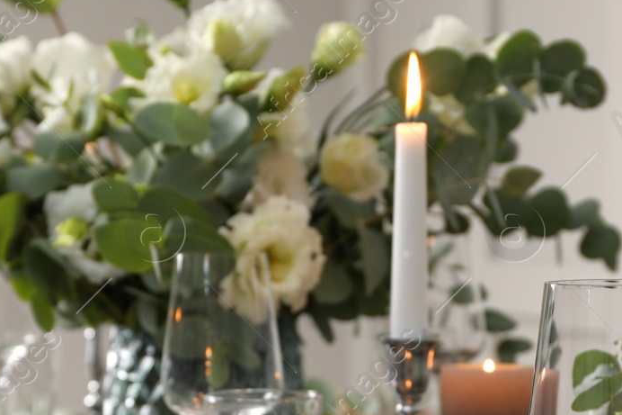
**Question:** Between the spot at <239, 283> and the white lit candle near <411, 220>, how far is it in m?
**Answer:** 0.16 m

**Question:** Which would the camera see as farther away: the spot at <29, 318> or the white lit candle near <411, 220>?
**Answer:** the spot at <29, 318>

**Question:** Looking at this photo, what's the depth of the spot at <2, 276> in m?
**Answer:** 1.59 m

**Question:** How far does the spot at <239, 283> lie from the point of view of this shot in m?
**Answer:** 1.34 m

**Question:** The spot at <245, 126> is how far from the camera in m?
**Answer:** 1.42 m

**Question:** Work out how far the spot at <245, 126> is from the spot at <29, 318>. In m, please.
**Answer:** 0.26 m

